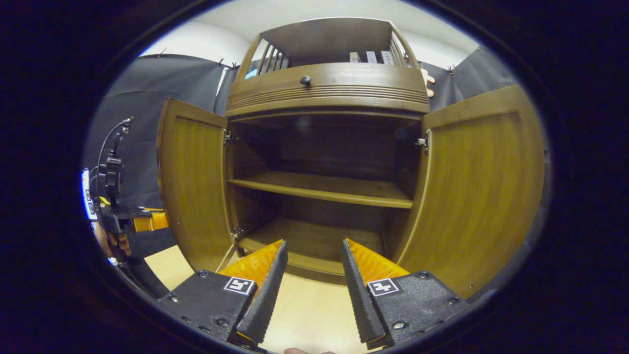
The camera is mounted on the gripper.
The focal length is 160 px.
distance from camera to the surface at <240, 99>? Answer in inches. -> Maybe 13.8 in.
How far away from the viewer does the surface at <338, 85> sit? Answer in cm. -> 28.1 cm, roughly.
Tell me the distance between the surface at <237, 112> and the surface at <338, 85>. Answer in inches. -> I get 10.7 in.
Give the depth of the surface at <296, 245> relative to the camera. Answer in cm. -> 58.4 cm or so.
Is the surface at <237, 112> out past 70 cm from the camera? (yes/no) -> no
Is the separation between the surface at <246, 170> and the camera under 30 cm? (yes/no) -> no
